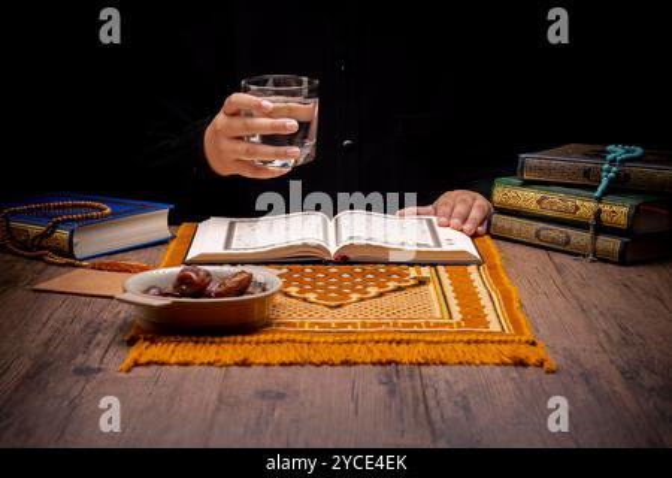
(1) how wide the date fruit seen at 230,286 is? (Unit: inches)
Solution: about 0.7 inches
(2) how wide the clear drinking glass seen at 287,106 is? (Unit: inches)
Solution: about 2.9 inches
(3) What's the physical length of the hardcover book seen at 332,241? (Unit: inches)
Solution: about 12.2 inches
